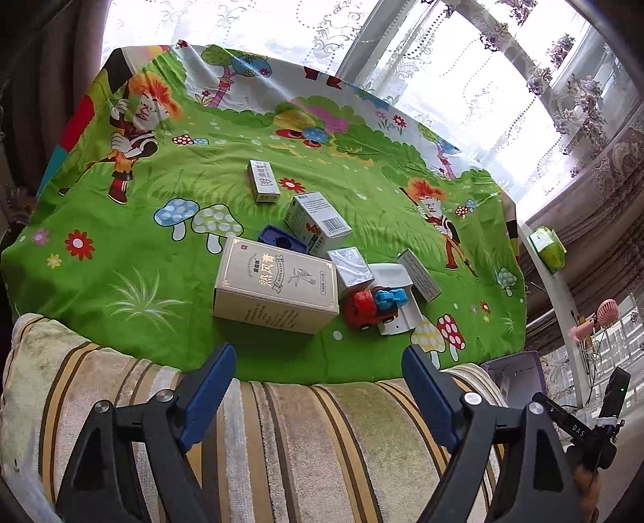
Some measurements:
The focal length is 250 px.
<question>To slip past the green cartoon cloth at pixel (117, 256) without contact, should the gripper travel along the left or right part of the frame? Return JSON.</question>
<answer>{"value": "right"}</answer>
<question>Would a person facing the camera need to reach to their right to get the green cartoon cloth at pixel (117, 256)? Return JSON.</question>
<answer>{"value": "yes"}</answer>
